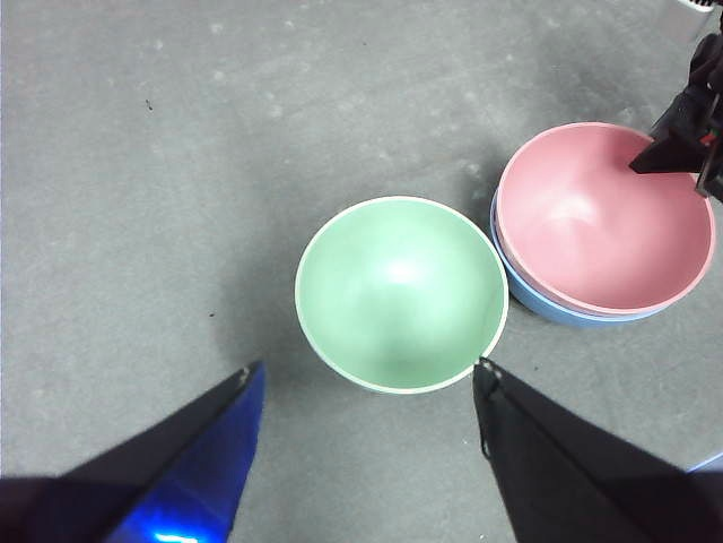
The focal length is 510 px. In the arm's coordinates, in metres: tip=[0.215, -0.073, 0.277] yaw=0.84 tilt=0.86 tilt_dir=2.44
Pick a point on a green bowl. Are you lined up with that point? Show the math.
Green bowl: at (402, 282)
Going straight down, the gripper lands at: (383, 492)
Gap right in the picture ≈ 0.019 m
Gap up in the picture ≈ 0.162 m
Picture right, in the arm's axes = (cos(yaw), sin(yaw)) = (cos(0.84), sin(0.84)) = (0.667, 0.745)
Picture up, in the arm's axes = (-sin(yaw), cos(yaw)) = (-0.745, 0.667)
Move = gap right * picture right + gap up * picture up = 0.019 * (0.667, 0.745) + 0.162 * (-0.745, 0.667) = (-0.108, 0.122) m
Goal = tip + move = (0.215, -0.073) + (-0.108, 0.122) = (0.107, 0.049) m
Length of the move = sqrt((-0.108)^2 + 0.122^2) = 0.163 m
Lined up (within 0.02 m)? 0.163 >= 0.02, so no
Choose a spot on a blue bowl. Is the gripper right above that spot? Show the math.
Blue bowl: at (528, 296)
Going straight down, the gripper lands at: (383, 492)
Gap right in the picture ≈ 0.109 m
Gap up in the picture ≈ 0.126 m
Picture right, in the arm's axes = (cos(yaw), sin(yaw)) = (cos(0.84), sin(0.84)) = (0.667, 0.745)
Picture up, in the arm's axes = (-sin(yaw), cos(yaw)) = (-0.745, 0.667)
Move = gap right * picture right + gap up * picture up = 0.109 * (0.667, 0.745) + 0.126 * (-0.745, 0.667) = (-0.021, 0.165) m
Goal = tip + move = (0.215, -0.073) + (-0.021, 0.165) = (0.194, 0.092) m
Length of the move = sqrt((-0.021)^2 + 0.165^2) = 0.166 m
Lined up (within 0.02 m)? 0.166 >= 0.02, so no
